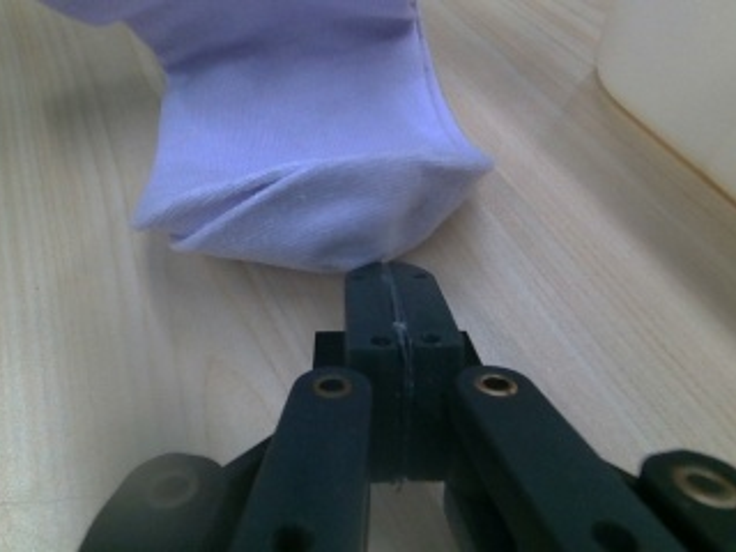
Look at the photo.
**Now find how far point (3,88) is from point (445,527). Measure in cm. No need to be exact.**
20

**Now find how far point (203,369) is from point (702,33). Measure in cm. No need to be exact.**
14

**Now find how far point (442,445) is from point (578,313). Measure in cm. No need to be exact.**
6

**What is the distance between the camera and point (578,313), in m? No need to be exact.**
0.12

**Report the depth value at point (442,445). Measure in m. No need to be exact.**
0.07

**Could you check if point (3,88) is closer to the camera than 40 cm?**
Yes.

